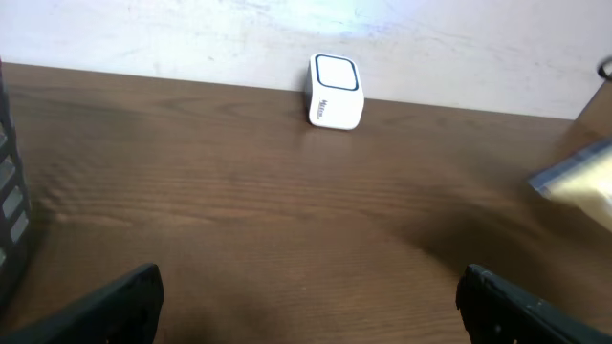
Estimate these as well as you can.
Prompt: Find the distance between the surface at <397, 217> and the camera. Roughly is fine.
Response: 38 centimetres.

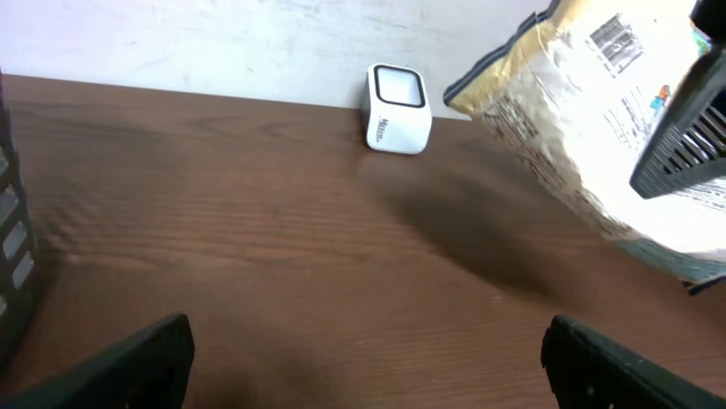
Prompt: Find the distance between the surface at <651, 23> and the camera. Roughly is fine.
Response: 19 centimetres.

